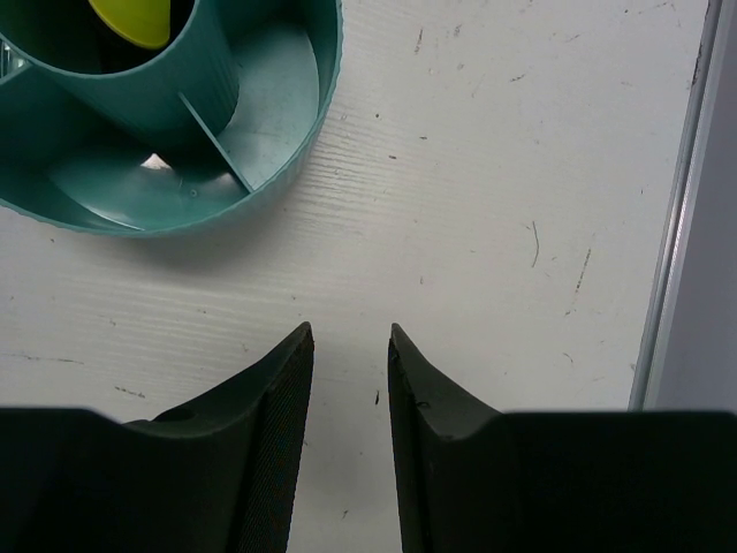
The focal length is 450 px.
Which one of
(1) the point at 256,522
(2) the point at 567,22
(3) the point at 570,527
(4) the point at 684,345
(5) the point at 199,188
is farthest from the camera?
(4) the point at 684,345

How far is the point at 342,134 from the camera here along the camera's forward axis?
25.6 cm

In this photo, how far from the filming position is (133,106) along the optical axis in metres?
0.150

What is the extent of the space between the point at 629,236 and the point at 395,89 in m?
0.179

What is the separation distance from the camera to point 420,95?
0.263 metres

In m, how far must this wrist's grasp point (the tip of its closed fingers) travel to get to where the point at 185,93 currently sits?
0.101

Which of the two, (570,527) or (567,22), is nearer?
(570,527)

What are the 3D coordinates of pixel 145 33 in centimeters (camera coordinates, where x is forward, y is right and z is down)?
(14.1, -7.1, -7.9)

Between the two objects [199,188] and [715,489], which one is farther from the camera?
[199,188]

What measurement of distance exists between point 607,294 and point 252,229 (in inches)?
8.98

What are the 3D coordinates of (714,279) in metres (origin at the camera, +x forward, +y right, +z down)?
(0.310, 0.240, -0.003)

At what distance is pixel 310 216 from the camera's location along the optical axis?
25.5 centimetres

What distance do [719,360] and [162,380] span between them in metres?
0.355

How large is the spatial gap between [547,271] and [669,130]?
12.7cm

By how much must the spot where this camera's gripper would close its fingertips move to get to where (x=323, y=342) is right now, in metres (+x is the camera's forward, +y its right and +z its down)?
(0.112, -0.020, 0.018)

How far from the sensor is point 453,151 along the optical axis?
0.268 metres

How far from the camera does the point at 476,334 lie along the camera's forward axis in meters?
0.278

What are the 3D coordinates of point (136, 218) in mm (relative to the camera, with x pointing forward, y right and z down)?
(217, -112, -31)

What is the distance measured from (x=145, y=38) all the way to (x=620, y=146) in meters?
0.276

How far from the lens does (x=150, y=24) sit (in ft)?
0.459

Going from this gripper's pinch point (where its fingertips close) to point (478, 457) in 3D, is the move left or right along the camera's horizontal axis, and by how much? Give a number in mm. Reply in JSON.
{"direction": "right", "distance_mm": 17}

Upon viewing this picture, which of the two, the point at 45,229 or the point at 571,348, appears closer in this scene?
the point at 45,229

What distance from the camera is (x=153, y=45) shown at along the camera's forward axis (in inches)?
5.66

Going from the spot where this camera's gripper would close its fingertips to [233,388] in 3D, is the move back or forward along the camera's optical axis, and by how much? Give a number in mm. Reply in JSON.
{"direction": "back", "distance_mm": 58}

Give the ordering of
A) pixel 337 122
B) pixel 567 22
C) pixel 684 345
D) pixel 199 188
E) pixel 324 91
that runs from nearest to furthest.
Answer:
pixel 324 91 → pixel 199 188 → pixel 337 122 → pixel 567 22 → pixel 684 345

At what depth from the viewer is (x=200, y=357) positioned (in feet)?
0.819

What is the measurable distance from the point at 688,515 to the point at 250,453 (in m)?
0.061
